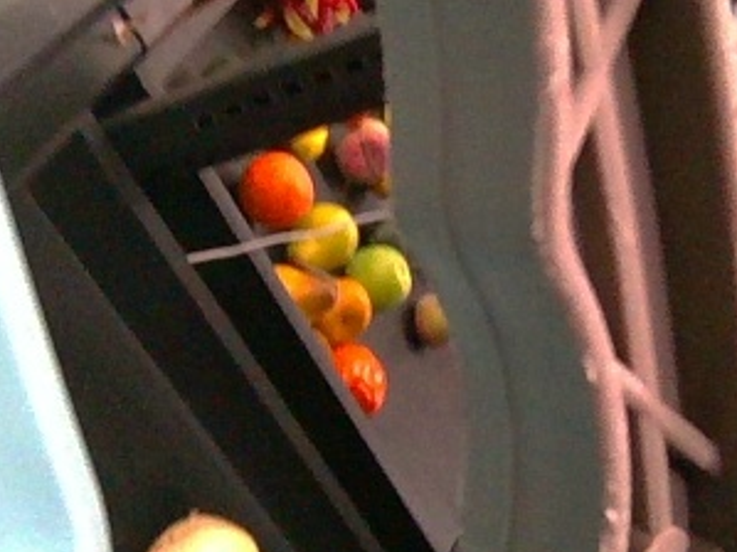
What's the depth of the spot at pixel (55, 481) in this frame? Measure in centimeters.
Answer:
About 24.4 cm from the camera.
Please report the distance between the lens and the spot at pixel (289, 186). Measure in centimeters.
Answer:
The spot at pixel (289, 186) sits about 105.7 cm away.
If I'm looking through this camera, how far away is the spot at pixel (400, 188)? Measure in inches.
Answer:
Around 2.5 in.
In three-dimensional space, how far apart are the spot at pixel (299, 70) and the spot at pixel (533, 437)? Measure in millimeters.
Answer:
Around 675 mm.
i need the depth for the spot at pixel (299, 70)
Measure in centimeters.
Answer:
About 71.5 cm.
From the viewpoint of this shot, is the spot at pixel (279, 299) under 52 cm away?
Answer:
no
